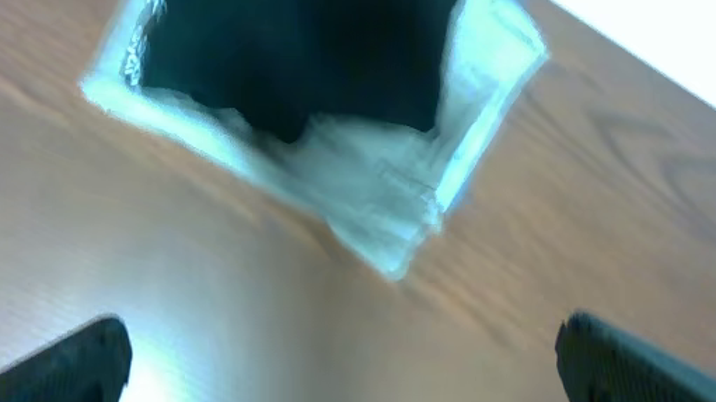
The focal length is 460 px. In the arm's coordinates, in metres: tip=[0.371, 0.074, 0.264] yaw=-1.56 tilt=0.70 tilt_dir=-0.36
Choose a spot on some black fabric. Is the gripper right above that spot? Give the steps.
Black fabric: at (300, 31)
Where the gripper would land: (238, 283)
Offset right in the picture ≈ 0.020 m
Offset up in the picture ≈ 0.159 m
Picture right, in the arm's axes = (cos(yaw), sin(yaw)) = (cos(-1.56), sin(-1.56)) = (0.011, -1.000)
Picture up, in the arm's axes = (-sin(yaw), cos(yaw)) = (1.000, 0.011)
Move = offset right * picture right + offset up * picture up = 0.020 * (0.011, -1.000) + 0.159 * (1.000, 0.011) = (0.159, -0.018) m
New position = tip + move = (0.371, 0.074) + (0.159, -0.018) = (0.530, 0.056) m
Distance to move = sqrt(0.159^2 + (-0.018)^2) = 0.160 m
Lined up (within 0.02 m)? 0.160 >= 0.02, so no
